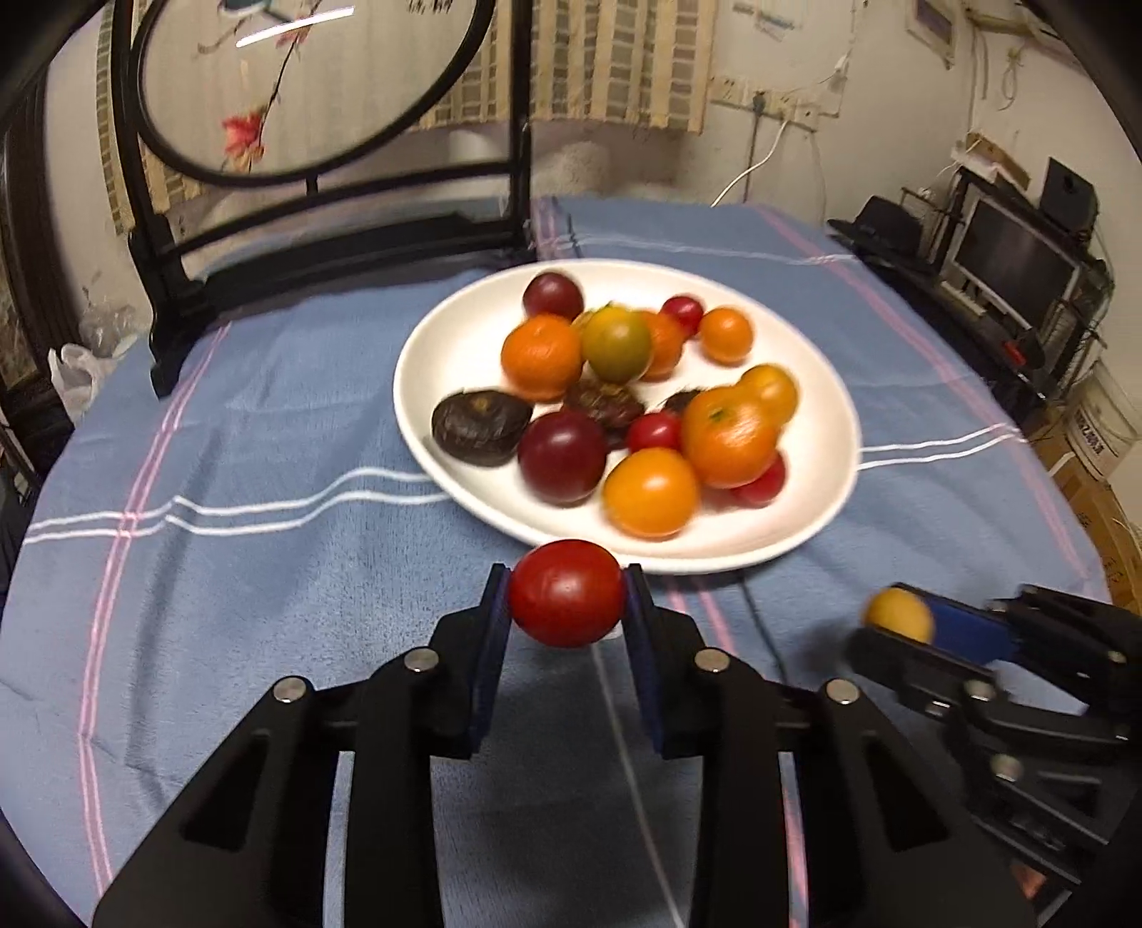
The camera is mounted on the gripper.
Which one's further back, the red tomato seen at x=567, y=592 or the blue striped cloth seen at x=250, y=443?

the blue striped cloth

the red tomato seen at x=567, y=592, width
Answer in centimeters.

3.0 centimeters

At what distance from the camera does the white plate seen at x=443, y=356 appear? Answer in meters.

0.245 meters

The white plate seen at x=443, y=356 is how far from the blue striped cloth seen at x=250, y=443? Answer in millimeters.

135 millimeters

